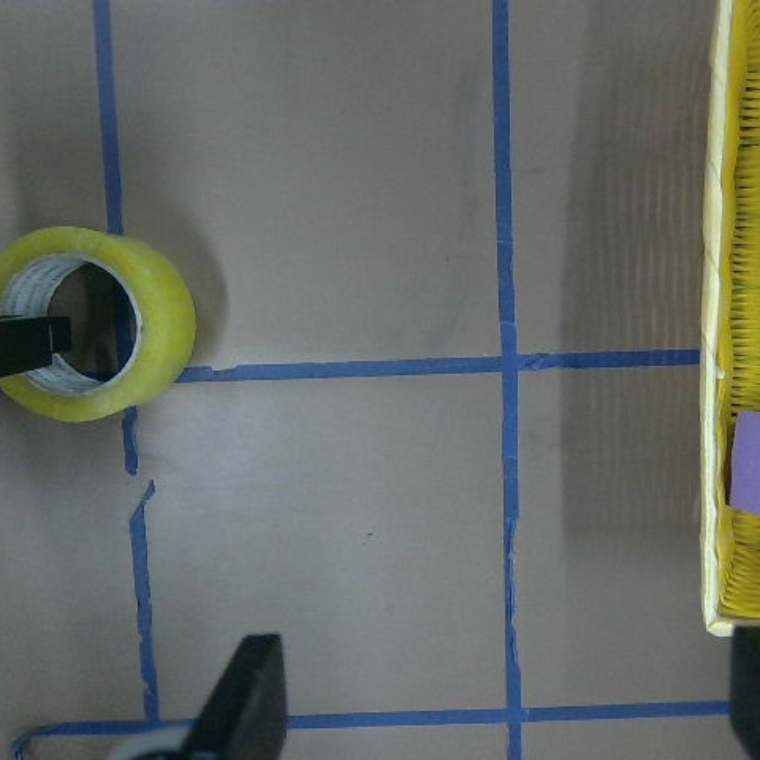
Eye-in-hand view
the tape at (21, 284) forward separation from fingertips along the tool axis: 10.6 inches
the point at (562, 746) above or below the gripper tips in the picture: below
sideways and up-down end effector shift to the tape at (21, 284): left: 10.1 inches, up: 3.3 inches
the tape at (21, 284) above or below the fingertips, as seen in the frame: above
